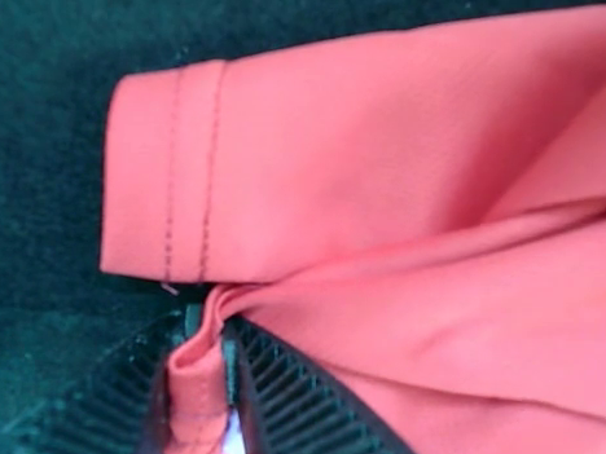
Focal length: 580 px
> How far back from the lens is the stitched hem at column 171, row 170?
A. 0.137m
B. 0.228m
A
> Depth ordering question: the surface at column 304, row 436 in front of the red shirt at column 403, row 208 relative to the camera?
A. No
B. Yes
B
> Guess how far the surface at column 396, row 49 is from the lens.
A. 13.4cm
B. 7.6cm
A
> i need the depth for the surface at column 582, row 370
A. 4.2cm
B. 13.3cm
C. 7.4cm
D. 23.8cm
B
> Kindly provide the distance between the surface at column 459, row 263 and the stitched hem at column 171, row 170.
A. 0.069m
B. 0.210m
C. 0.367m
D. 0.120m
A
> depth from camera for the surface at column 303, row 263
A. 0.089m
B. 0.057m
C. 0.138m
C
